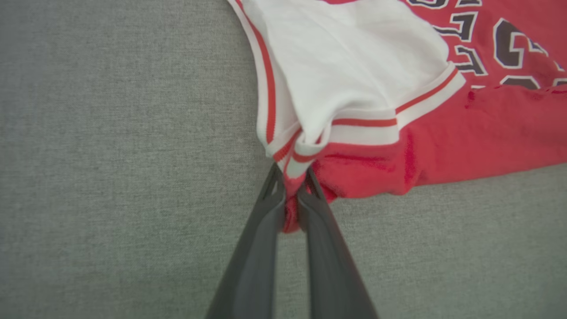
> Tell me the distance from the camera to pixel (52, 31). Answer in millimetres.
130 mm.
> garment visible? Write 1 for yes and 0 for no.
1
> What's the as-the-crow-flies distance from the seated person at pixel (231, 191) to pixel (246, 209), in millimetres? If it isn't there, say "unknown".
unknown
